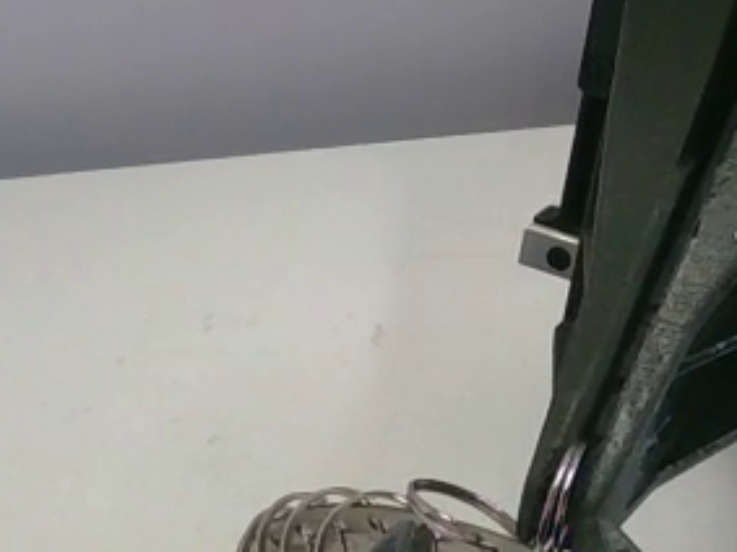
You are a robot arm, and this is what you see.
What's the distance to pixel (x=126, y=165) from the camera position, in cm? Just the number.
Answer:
79.0
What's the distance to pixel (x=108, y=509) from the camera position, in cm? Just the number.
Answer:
45.6
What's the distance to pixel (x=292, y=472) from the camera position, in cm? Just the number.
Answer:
45.3
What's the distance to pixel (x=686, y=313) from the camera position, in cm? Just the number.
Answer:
16.3
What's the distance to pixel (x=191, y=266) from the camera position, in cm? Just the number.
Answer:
60.3
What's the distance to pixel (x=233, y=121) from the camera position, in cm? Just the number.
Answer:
75.9
